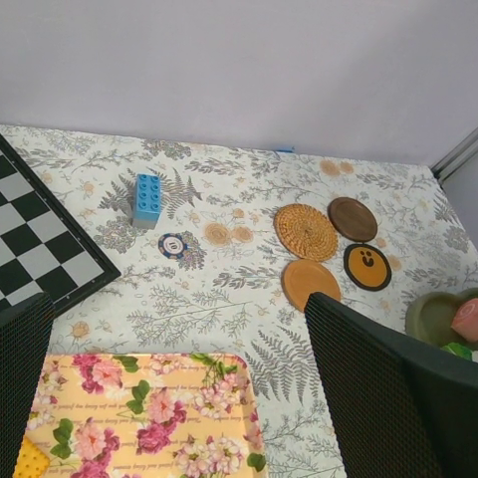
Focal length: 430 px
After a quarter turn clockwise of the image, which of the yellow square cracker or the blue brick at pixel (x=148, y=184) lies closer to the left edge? the yellow square cracker
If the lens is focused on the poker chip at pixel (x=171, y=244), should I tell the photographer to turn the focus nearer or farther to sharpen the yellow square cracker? nearer
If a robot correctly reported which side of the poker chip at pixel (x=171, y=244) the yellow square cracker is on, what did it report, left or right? left
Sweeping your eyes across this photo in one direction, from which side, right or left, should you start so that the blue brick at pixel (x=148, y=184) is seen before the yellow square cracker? right
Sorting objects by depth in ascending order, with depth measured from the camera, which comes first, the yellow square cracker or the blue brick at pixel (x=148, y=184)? the yellow square cracker
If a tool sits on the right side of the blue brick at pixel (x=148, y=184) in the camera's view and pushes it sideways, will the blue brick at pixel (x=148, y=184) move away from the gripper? yes
